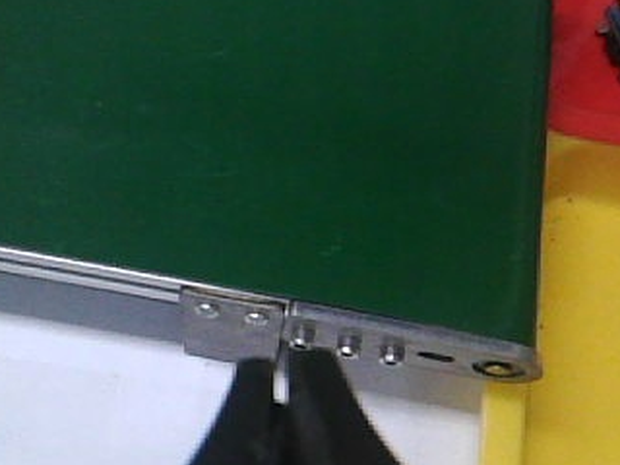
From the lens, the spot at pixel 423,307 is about two hundred ninety-eight millimetres away.
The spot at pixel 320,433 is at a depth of ninety-three millimetres.
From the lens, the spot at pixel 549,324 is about three hundred seventy-three millimetres away.
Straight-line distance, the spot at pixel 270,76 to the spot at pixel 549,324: one hundred forty-six millimetres.
